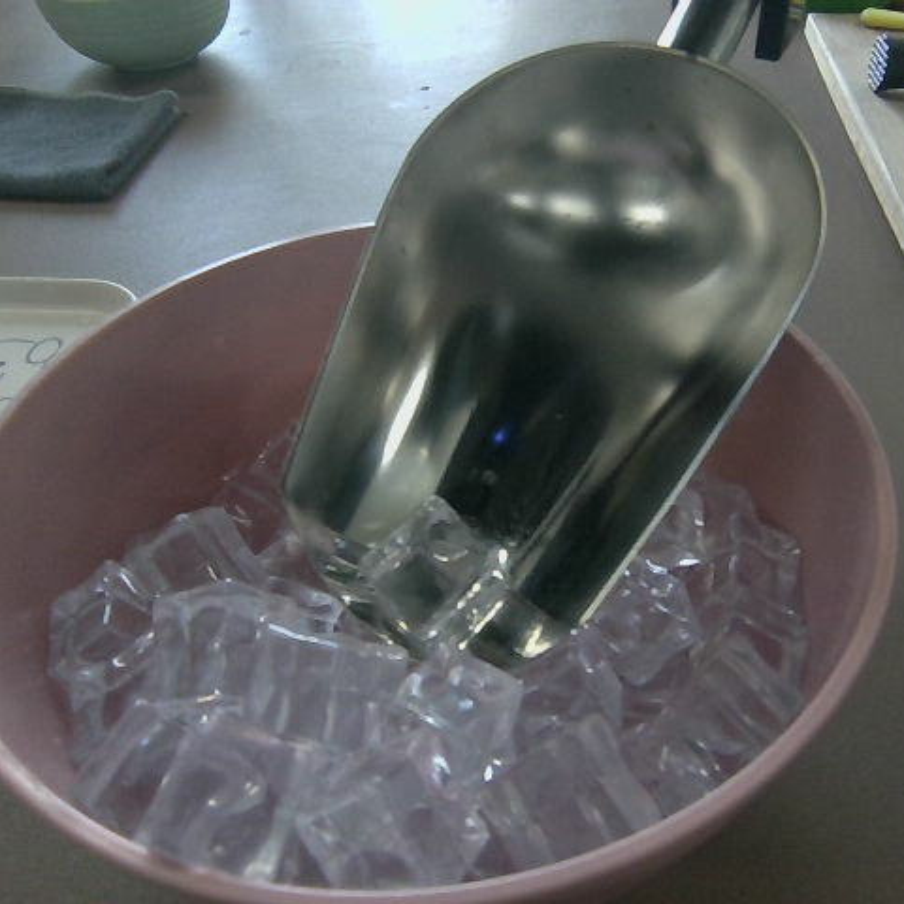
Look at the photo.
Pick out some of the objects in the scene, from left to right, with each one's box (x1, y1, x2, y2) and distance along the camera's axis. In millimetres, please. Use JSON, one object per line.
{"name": "clear ice cube", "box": [72, 699, 215, 834], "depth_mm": 155}
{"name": "clear ice cube", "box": [122, 507, 266, 593], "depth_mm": 216}
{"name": "clear ice cube", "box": [360, 497, 501, 637], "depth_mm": 199}

